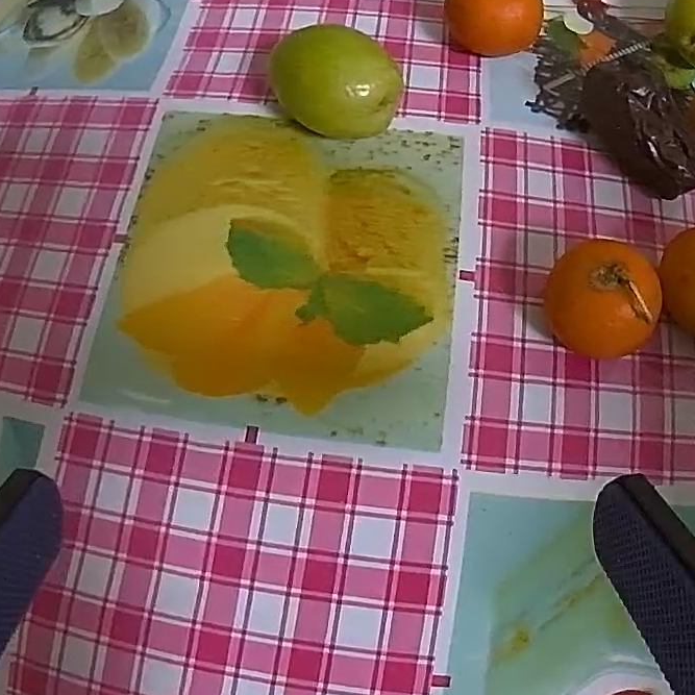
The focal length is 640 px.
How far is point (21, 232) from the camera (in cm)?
21.5
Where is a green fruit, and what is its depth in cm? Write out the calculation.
Pixel: (338, 81)
Edge pixels: (272, 49), (395, 110)
Span in the image = sqrt((395 - 272)**2 + (110 - 49)**2) = 137 px
True span ~ 4.6 cm
Depth = focal length * true span / span in the image = 640 * 4.6 / 137 = 21.5 cm
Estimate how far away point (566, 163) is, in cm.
21.4
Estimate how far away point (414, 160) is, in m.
0.217
